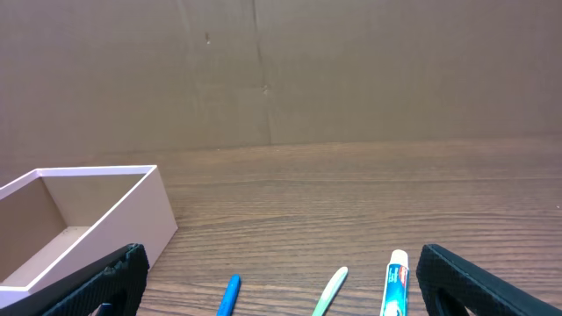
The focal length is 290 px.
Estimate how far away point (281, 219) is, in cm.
40.6
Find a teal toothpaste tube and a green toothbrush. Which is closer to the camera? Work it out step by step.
Teal toothpaste tube: at (395, 297), depth ≈ 25.9 cm
Green toothbrush: at (336, 281), depth ≈ 29.1 cm
Comparison: 25.9 < 29.1
Closer: teal toothpaste tube
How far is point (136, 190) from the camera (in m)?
0.320
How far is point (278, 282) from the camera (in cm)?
31.0
